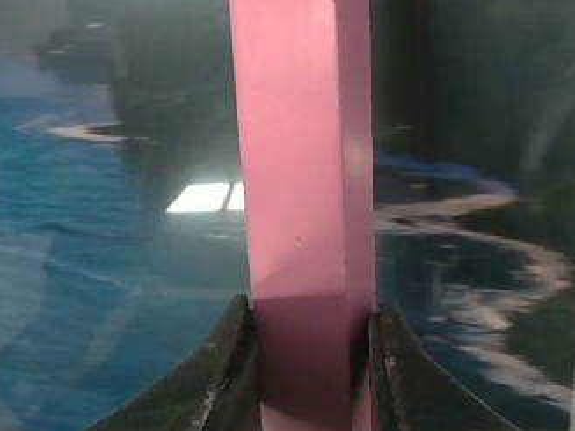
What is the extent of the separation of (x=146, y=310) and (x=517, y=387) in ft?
0.369

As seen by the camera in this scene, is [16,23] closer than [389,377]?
No

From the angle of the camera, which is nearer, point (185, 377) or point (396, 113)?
point (185, 377)

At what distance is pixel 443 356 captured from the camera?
186mm

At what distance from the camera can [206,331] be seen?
0.693 ft

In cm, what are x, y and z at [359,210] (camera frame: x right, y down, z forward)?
(1.4, -0.1, 13.4)

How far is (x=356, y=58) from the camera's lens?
0.126 metres

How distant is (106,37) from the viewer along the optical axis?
18.8cm

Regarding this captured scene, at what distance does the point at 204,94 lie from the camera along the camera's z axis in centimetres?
18.5

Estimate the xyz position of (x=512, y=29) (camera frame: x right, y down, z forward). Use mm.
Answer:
(52, -43, 156)

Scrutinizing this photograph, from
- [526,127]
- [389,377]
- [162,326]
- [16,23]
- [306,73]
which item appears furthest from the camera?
[162,326]

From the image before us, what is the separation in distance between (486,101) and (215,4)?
0.072 meters

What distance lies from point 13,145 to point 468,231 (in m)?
0.134

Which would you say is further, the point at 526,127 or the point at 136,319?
the point at 136,319

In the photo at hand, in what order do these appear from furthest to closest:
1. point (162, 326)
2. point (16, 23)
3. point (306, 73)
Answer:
point (162, 326) → point (16, 23) → point (306, 73)

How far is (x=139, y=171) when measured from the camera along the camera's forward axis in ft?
0.654

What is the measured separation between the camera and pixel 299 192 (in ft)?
0.411

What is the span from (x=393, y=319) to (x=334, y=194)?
2.6 centimetres

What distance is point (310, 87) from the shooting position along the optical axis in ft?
0.392

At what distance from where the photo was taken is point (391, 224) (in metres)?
0.182

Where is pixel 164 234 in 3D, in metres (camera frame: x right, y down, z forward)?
(-0.035, 0.006, 0.204)

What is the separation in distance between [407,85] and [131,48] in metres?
0.074

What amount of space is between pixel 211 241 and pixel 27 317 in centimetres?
7.6
